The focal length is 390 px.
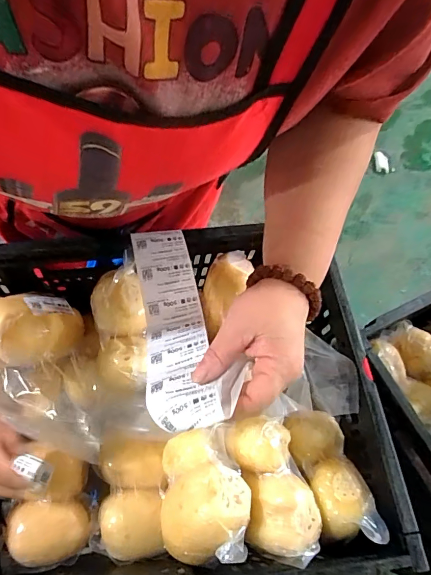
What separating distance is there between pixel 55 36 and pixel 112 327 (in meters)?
0.316

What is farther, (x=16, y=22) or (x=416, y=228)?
(x=416, y=228)

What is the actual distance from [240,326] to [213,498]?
196 millimetres

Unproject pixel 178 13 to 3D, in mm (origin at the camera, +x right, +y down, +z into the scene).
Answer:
(-20, -127, 206)

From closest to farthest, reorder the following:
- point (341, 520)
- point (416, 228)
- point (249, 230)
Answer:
point (341, 520) → point (249, 230) → point (416, 228)

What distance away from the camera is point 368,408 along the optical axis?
42.8 cm

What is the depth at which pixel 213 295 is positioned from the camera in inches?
19.25

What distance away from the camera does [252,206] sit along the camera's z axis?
1.473 m

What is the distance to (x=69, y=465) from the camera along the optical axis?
478mm

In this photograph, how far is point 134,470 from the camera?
464 mm

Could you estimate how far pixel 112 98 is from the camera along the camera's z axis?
0.224m

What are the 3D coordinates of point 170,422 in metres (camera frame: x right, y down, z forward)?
(-0.035, 0.105, 0.281)

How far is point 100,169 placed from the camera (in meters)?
0.257

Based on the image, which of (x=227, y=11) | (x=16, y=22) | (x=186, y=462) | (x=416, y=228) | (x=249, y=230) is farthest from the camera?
(x=416, y=228)

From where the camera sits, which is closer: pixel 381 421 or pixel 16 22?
pixel 16 22

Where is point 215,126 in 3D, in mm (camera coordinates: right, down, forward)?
(-3, -90, 246)

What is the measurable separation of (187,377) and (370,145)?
0.834ft

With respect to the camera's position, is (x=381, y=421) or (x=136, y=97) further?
(x=381, y=421)

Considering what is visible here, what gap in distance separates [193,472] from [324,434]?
155 mm

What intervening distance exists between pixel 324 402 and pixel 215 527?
19.1 centimetres

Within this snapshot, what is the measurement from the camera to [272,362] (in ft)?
0.934

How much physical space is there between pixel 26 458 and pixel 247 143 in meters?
0.448

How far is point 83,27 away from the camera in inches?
7.81
